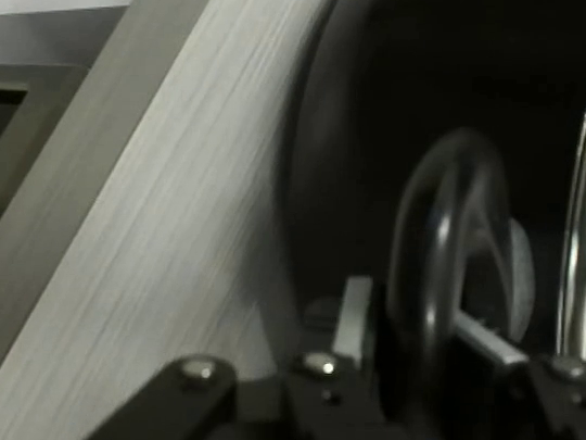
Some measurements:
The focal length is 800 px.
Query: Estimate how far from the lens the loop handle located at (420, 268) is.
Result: Around 14.9 centimeters
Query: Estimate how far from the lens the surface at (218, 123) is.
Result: Around 25.2 centimeters
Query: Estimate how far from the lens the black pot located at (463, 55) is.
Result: Around 21.8 centimeters
